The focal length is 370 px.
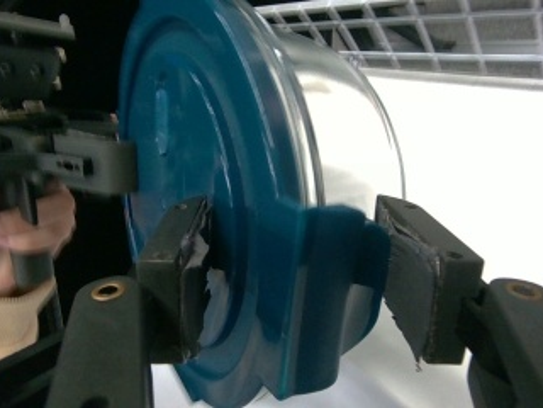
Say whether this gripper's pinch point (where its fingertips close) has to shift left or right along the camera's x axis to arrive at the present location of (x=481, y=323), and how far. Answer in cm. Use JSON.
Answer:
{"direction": "right", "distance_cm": 3.0}

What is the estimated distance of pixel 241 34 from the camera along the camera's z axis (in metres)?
0.082

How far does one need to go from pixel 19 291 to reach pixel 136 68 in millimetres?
202

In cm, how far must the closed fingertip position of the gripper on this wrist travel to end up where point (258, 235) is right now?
3.2

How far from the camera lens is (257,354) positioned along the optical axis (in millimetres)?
89

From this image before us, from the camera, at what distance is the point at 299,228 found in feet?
0.230

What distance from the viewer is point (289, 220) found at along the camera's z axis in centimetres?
7.2

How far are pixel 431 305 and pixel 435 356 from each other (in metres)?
0.011

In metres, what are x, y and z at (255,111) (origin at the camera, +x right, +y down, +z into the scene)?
(-0.003, -0.019, 0.077)

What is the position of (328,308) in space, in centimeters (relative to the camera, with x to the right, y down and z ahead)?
(1.2, 2.2, 7.8)

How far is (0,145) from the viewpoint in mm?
189

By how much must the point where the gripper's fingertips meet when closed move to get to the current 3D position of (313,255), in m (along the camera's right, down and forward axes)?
(0.003, 0.004, -0.040)

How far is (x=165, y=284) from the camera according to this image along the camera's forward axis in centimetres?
6.6

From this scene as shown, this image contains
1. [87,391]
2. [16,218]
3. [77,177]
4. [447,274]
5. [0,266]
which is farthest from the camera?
[0,266]

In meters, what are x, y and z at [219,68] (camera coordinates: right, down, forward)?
(-0.012, -0.032, 0.088)

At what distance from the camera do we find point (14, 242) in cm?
22.1

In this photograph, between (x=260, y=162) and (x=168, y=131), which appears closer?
(x=260, y=162)

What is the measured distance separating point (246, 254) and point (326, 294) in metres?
0.021

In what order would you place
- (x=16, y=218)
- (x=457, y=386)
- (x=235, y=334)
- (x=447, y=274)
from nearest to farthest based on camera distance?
(x=447, y=274) → (x=235, y=334) → (x=16, y=218) → (x=457, y=386)

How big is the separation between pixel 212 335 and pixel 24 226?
17.5 cm

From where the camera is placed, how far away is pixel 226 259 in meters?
0.092

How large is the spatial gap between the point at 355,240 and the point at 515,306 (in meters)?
0.029

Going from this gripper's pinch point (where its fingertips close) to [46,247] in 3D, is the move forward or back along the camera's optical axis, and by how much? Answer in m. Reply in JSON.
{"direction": "forward", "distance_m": 0.123}

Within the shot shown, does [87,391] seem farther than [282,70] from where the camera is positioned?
No

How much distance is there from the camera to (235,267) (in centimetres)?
8.9

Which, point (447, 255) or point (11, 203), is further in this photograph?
point (11, 203)

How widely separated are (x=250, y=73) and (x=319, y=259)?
41mm
